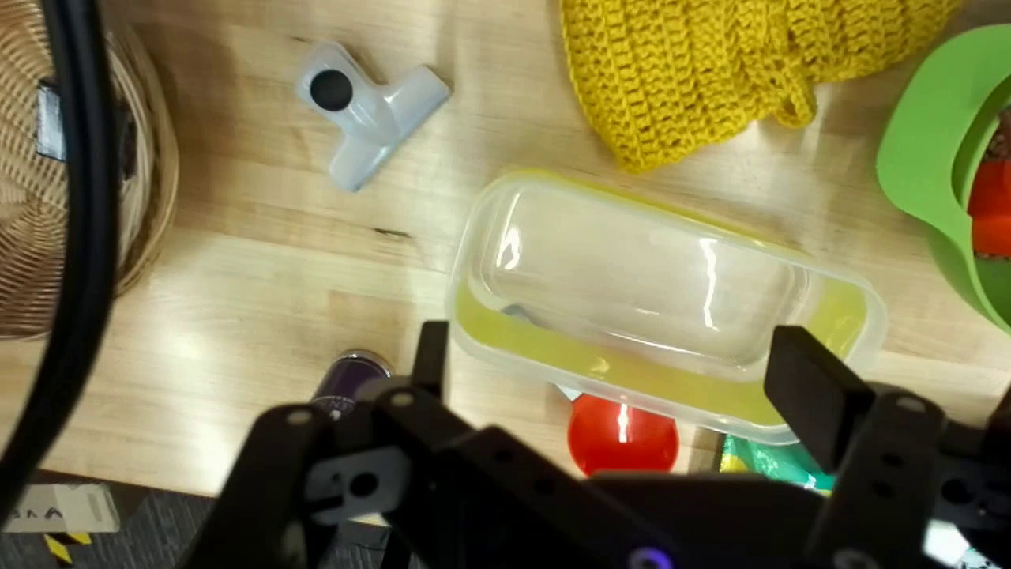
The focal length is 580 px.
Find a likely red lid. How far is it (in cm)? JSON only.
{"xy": [622, 437], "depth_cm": 38.5}
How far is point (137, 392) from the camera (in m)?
0.44
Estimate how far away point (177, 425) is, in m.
0.45
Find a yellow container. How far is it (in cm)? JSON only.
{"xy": [655, 296], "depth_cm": 38.7}
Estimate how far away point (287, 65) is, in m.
0.34
